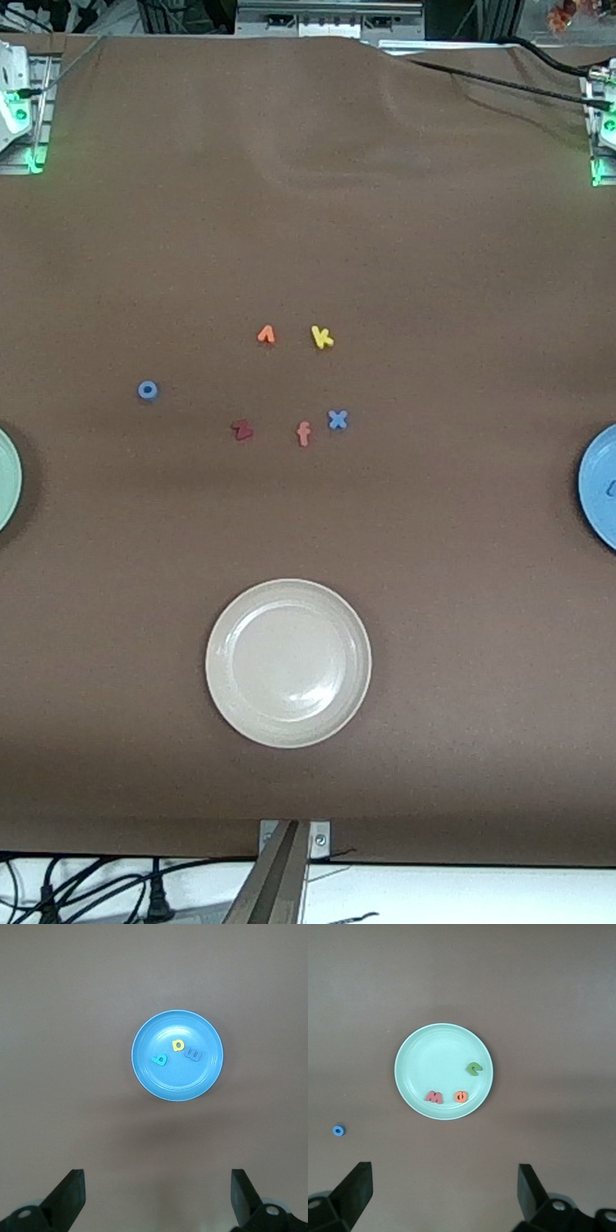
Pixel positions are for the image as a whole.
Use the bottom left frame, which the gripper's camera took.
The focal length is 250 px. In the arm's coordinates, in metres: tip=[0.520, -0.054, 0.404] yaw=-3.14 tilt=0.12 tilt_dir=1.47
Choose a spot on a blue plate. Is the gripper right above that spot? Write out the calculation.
Blue plate: at (154, 1085)
Spot straight below the gripper: (171, 1070)
Error right in the image ≈ -0.040 m
Error up in the image ≈ -0.032 m
Image right, in the arm's axes = (cos(yaw), sin(yaw)) = (cos(-3.14), sin(-3.14)) = (-1.000, -0.002)
Image up, in the arm's axes = (-sin(yaw), cos(yaw)) = (0.002, -1.000)
Move = error right · image right + error up · image up = -0.040 · (-1.000, -0.002) + (-0.032) · (0.002, -1.000) = (0.040, 0.032) m
Target = tip + move = (0.520, -0.054) + (0.040, 0.032) = (0.560, -0.022) m
Length of the move = √(0.040² + 0.032²) = 0.051 m
Lined up (within 0.02 m)? 0.051 ≥ 0.02, so no
